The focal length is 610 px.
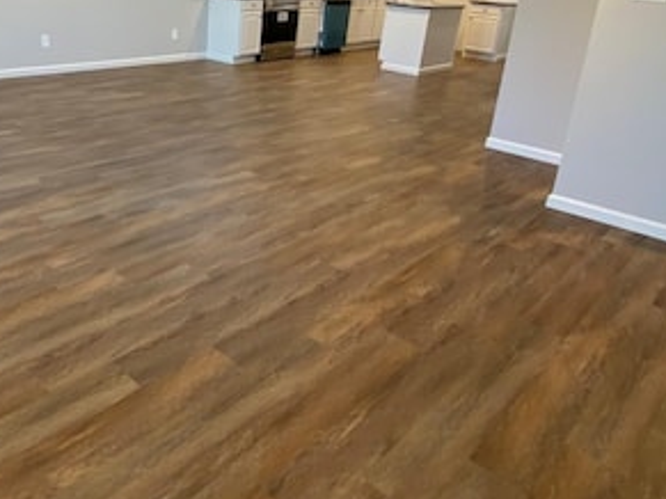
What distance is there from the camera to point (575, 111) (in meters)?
3.79

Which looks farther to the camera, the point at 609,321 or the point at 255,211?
the point at 255,211

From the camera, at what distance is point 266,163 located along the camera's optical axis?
4181mm

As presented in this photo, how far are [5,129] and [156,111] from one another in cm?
134

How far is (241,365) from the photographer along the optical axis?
2225 mm

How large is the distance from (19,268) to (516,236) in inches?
101

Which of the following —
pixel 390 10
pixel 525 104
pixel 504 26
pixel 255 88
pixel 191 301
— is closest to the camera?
pixel 191 301

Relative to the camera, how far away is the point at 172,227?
10.2 feet

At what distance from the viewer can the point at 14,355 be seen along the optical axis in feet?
6.74

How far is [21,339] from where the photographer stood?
2.13m

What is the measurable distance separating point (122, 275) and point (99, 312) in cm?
29

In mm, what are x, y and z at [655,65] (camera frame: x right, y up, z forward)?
(1658, 1010, 3465)

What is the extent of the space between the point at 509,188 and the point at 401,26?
4.19m

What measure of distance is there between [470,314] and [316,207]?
3.86 ft

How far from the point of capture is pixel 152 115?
4968 mm

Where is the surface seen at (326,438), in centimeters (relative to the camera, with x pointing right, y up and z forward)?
(-5, -56, 199)

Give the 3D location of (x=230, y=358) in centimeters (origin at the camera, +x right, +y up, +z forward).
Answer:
(-39, -38, 225)

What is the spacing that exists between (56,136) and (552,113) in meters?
3.70

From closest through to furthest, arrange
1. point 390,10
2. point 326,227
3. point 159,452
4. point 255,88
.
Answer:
point 159,452, point 326,227, point 255,88, point 390,10

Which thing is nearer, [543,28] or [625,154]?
[625,154]

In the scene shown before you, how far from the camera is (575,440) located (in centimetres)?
219

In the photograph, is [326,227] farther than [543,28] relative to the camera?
No

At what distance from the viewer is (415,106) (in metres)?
6.19
